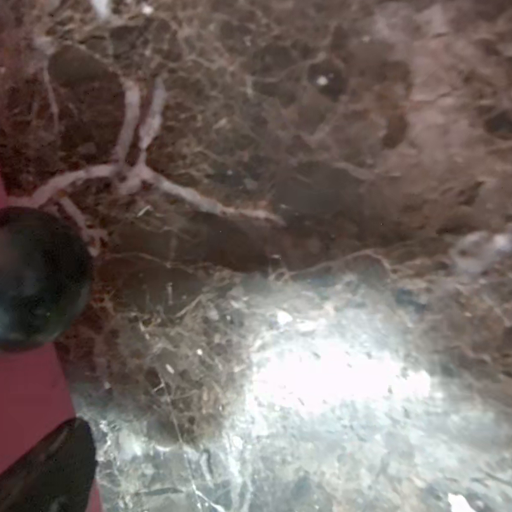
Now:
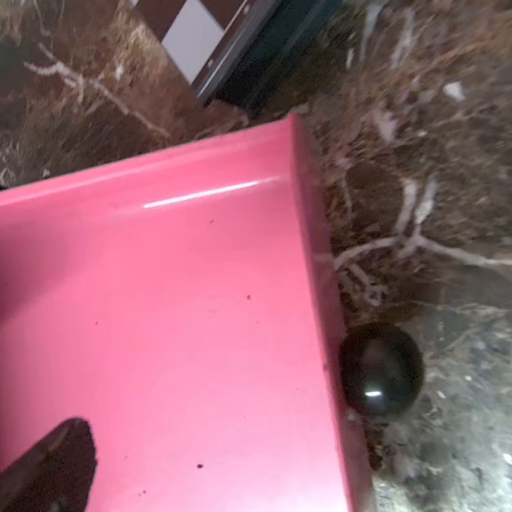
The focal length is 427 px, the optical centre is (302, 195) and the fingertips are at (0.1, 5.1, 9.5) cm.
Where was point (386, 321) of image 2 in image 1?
[104, 273]
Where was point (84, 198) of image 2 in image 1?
out of view
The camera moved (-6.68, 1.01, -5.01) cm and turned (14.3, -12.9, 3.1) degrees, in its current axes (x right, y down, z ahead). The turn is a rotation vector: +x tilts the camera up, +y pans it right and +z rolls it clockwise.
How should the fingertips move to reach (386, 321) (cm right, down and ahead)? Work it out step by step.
Same point in image 1: (104, 273)
Lens distortion: small
Corrected for the turn = (104, 273) rotated by (-14.3, 12.9, -3.1) degrees = (208, 389)
Shift in x = 208 - 386 = -178 px
Pixels from centre = 208 - 302 = -94 px
Depth = (focal length × move right - pixels from centre × move ahead) / shift = (427 × (-6.68) - (-94) × (-5.01)) / (-178) = (-2852.36 - 470.94) / (-178) = -3323.3 / (-178) = 18.7 cm
Right of the camera ≈ 3.7 cm
Down from the camera ≈ 5.1 cm
Offset = (right, down, depth) - fingertips = (3.7, 5.1, 18.7) - (0.1, 5.1, 9.5) = (3.6, 0.0, 9.2) cm
Would the fingertips close on that exact spot? no
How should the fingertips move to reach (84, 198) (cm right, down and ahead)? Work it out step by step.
Same point in image 1: out of view, so can't triangulate
Estimated depth ≈ 17.9 cm
Right of the camera = (x - centre x) × depth / focal length = (84 - 302) × 17.9 / 427 = -9.1 cm
Down from the camera = (y - centre y) × depth / focal length = (198 - 195) × 17.9 / 427 = 0.1 cm
Offset = (right, down, depth) - fingertips = (-9.1, 0.1, 17.9) - (0.1, 5.1, 9.5) = (-9.2, -5.0, 8.4) cm
Would the fingertips close on that exact spot? no
